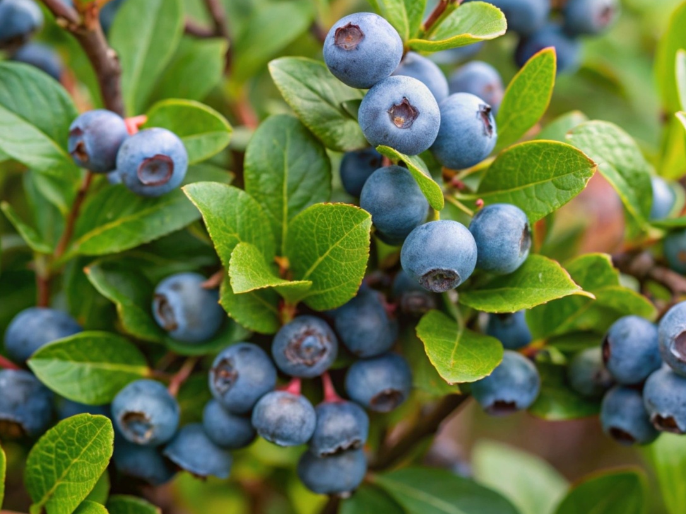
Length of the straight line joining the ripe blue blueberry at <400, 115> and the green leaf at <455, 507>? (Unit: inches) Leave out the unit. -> 3.2
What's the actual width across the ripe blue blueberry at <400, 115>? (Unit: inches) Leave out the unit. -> 0.5
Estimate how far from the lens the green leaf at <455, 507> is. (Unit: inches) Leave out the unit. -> 9.6
